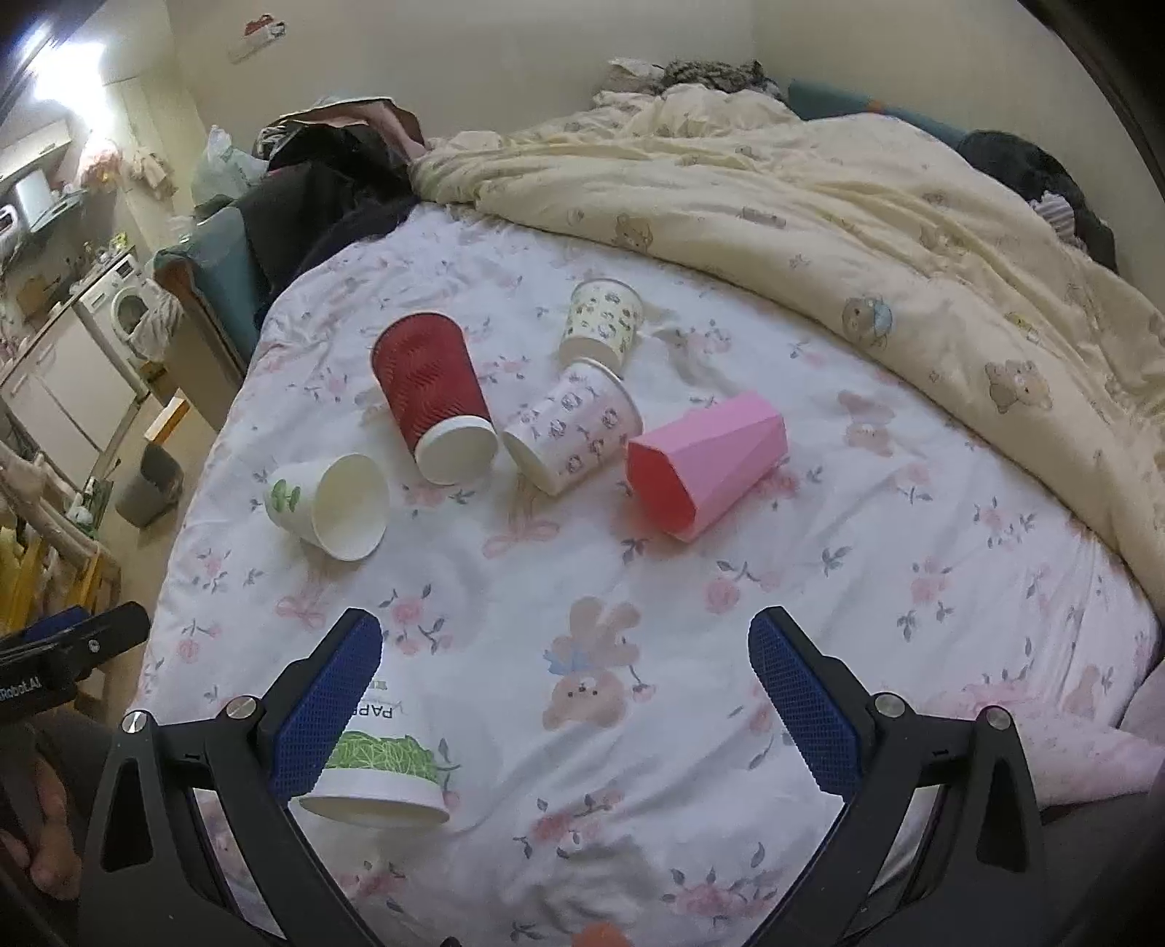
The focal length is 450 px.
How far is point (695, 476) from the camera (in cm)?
23.4
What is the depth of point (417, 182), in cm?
81.5
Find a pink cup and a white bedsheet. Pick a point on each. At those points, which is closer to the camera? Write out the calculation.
Pink cup: pixel (689, 468), depth ≈ 23.4 cm
White bedsheet: pixel (919, 557), depth ≈ 21.2 cm
Compare the depths: 21.2 < 23.4
Closer to the camera: white bedsheet
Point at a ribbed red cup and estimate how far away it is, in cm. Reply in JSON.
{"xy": [422, 366], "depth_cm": 31.2}
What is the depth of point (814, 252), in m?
0.334
